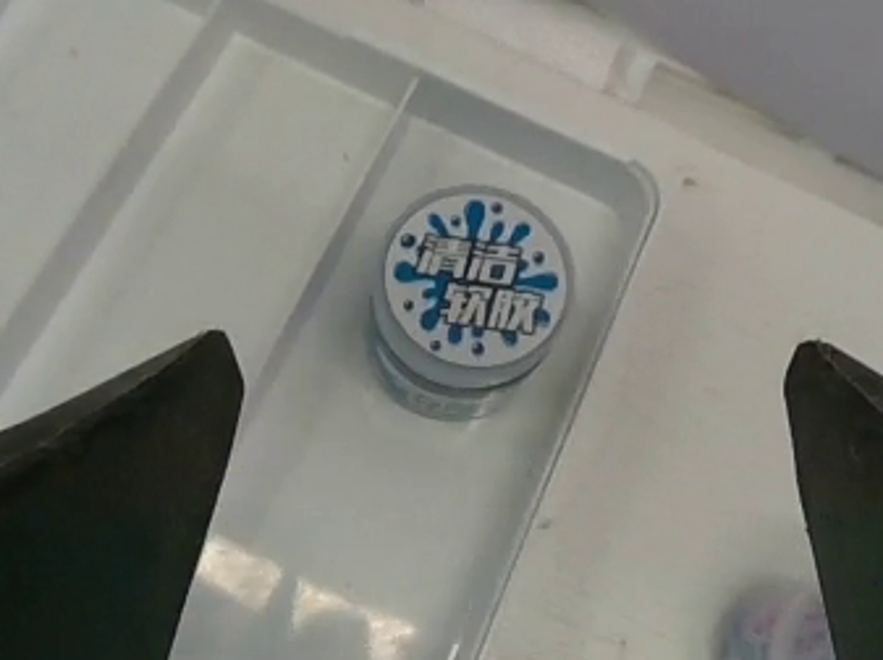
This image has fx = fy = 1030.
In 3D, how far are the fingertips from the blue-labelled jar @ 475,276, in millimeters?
The distance separating the blue-labelled jar @ 475,276 from the fingertips is 178 mm.
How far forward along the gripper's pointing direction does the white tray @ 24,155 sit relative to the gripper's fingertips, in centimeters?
Along where the gripper points, the separation between its tips and the white tray @ 24,155 is 18.4 cm.
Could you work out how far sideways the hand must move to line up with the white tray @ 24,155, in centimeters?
Measured sideways from the fingers, the position of the white tray @ 24,155 is 19.2 cm to the left.
